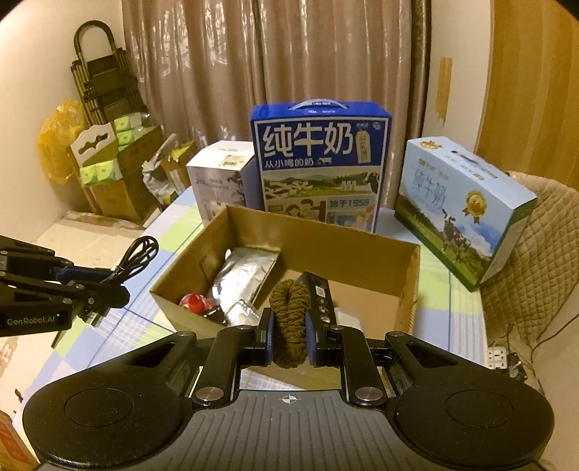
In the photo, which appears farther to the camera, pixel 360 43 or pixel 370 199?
pixel 360 43

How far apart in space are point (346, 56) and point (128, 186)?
1.207 meters

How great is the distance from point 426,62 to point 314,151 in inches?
41.33

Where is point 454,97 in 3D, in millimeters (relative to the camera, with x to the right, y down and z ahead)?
(497, -460, 603)

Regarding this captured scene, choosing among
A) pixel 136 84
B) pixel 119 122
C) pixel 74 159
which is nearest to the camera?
pixel 74 159

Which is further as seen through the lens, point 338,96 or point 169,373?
point 338,96

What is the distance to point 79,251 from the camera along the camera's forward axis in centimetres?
103.6

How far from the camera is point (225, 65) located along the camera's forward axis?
4.047 ft

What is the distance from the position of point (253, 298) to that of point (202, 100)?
4.901 feet

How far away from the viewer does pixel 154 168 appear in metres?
1.092

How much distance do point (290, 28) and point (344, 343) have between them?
1.494 metres

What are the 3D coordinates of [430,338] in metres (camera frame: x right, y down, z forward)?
(0.234, 0.145, 0.387)

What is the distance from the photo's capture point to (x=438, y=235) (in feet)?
1.620

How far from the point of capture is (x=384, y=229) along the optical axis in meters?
0.591

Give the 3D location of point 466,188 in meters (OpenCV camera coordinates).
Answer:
(0.309, -0.107, 0.388)

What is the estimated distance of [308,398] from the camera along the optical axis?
0.184 ft

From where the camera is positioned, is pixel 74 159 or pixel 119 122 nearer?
pixel 74 159

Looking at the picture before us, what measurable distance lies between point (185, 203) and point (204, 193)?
22.2cm

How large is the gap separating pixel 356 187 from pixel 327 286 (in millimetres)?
188

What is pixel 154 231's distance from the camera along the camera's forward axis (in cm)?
63.7

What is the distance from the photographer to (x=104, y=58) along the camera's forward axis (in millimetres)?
1159

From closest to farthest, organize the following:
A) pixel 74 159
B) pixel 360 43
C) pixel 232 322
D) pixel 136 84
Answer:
pixel 232 322 → pixel 360 43 → pixel 74 159 → pixel 136 84

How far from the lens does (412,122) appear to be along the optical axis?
3.751ft
